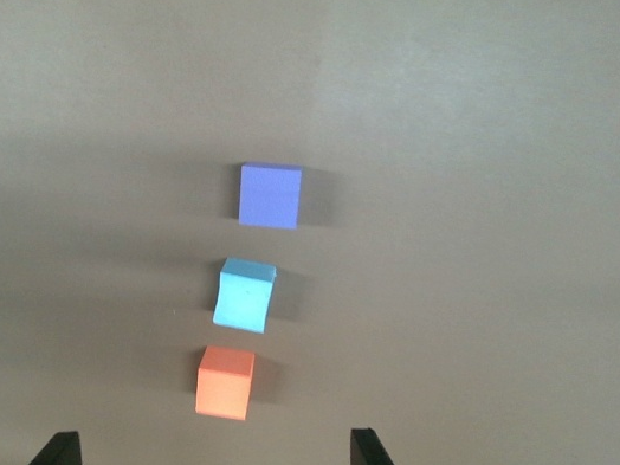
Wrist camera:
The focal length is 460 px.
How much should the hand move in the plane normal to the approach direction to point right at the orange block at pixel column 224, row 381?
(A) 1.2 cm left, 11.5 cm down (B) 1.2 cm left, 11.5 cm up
A
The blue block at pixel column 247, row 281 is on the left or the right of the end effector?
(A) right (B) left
A
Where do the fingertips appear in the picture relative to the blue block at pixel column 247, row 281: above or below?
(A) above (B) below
B
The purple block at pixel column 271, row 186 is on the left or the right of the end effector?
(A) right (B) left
A
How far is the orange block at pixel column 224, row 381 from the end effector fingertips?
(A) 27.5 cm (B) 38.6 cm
B
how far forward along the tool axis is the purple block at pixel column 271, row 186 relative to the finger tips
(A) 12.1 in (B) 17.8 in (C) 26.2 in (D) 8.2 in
A
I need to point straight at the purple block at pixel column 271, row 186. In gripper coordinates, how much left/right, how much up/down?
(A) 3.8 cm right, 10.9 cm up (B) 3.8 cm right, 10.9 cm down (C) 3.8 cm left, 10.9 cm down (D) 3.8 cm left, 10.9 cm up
A
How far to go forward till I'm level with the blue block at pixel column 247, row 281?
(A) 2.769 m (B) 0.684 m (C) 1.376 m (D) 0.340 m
D
